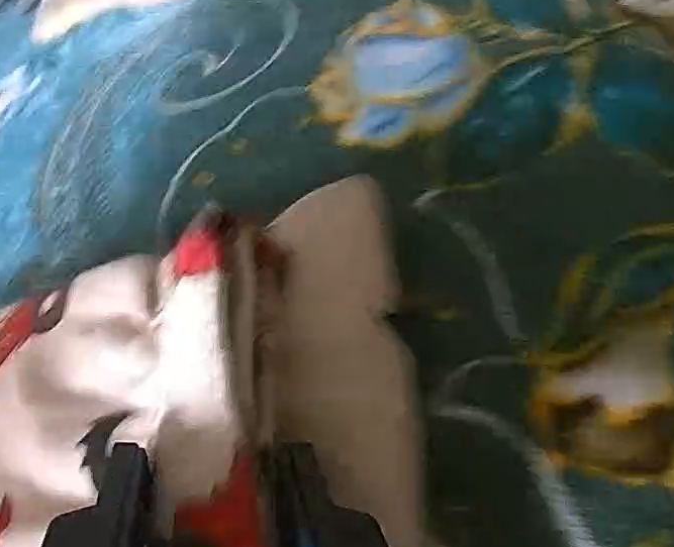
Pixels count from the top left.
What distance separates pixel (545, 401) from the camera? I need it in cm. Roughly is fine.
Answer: 14 centimeters
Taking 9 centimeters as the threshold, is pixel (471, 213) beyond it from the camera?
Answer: yes
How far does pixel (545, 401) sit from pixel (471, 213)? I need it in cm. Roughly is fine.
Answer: 6 centimeters
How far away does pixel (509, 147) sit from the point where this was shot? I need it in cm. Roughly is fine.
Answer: 18 centimeters
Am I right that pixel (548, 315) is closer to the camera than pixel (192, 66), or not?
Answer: yes
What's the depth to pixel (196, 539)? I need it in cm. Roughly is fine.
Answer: 10 centimeters
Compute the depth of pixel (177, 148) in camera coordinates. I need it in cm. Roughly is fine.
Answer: 25 centimeters
